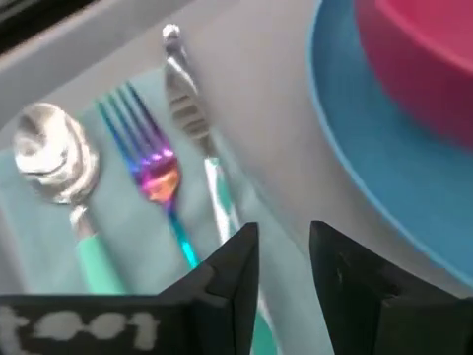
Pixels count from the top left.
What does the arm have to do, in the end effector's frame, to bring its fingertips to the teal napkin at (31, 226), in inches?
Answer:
Left: 5.1 in, down: 0.9 in and forward: 2.0 in.
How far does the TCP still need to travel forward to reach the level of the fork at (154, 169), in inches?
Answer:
2.3 in.
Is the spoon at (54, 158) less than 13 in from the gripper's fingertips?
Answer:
Yes.
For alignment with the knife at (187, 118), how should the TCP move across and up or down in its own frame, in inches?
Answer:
Left: 1.9 in and up: 1.1 in.
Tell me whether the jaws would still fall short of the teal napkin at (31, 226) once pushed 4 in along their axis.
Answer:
No.
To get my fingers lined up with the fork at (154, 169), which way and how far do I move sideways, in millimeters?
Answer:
Left: 64 mm.
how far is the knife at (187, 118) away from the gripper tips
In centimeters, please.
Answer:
9.8 cm.
